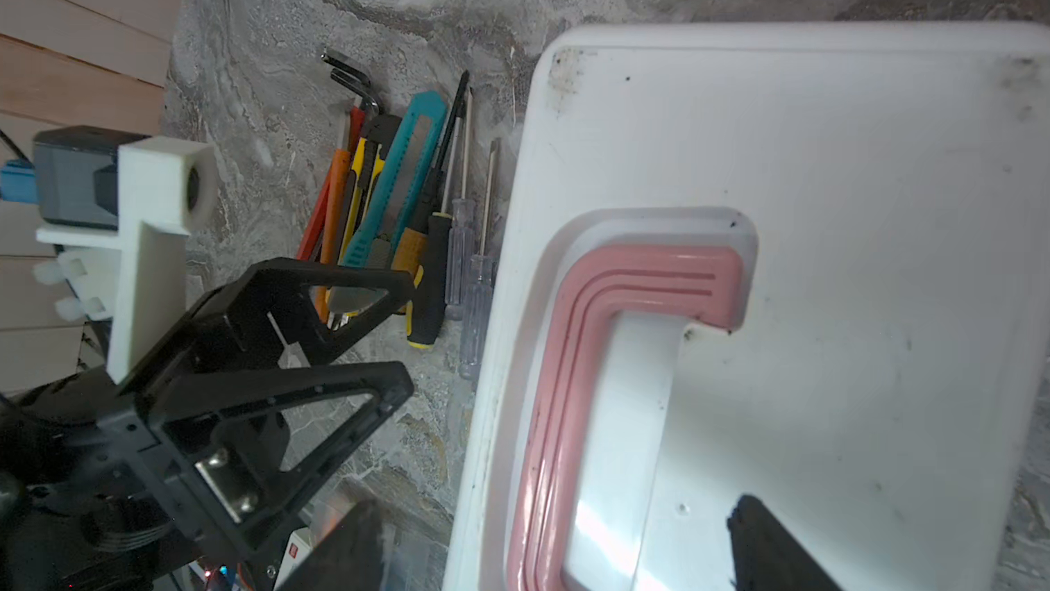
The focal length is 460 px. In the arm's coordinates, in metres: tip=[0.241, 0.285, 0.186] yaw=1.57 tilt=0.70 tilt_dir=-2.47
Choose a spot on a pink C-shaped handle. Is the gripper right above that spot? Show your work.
Pink C-shaped handle: at (563, 401)
Where the gripper would land: (621, 449)
Error right in the picture ≈ -0.018 m
Error up in the picture ≈ 0.012 m
Picture right, in the arm's axes = (cos(yaw), sin(yaw)) = (cos(1.57), sin(1.57)) = (0.001, 1.000)
Picture up, in the arm's axes = (-sin(yaw), cos(yaw)) = (-1.000, 0.001)
Move = error right × picture right + error up × picture up = -0.018 × (0.001, 1.000) + 0.012 × (-1.000, 0.001) = (-0.012, -0.018) m
New position = tip + move = (0.241, 0.285) + (-0.012, -0.018) = (0.229, 0.267) m
Length of the move = √((-0.012)² + (-0.018)²) = 0.022 m
Lined up (within 0.02 m)? 0.022 ≥ 0.02, so no
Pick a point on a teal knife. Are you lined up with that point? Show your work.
Teal knife: at (397, 177)
Where the gripper would land: (621, 449)
Error right in the picture ≈ -0.194 m
Error up in the picture ≈ 0.118 m
Picture right, in the arm's axes = (cos(yaw), sin(yaw)) = (cos(1.57), sin(1.57)) = (0.001, 1.000)
Picture up, in the arm's axes = (-sin(yaw), cos(yaw)) = (-1.000, 0.001)
Move = error right × picture right + error up × picture up = -0.194 × (0.001, 1.000) + 0.118 × (-1.000, 0.001) = (-0.118, -0.194) m
New position = tip + move = (0.241, 0.285) + (-0.118, -0.194) = (0.123, 0.091) m
Length of the move = √((-0.118)² + (-0.194)²) = 0.227 m
Lined up (within 0.02 m)? 0.227 ≥ 0.02, so no
